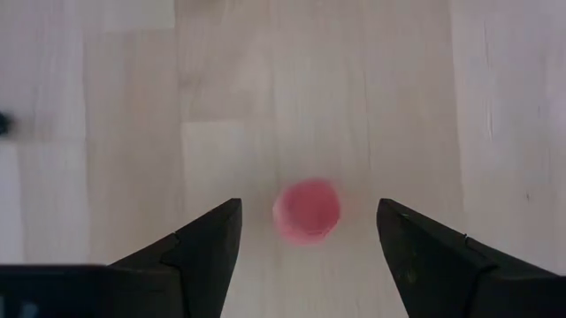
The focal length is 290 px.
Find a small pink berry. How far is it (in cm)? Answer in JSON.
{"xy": [307, 209], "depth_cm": 14.3}
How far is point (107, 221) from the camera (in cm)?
14.2
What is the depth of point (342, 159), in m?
0.14
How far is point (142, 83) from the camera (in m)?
0.14
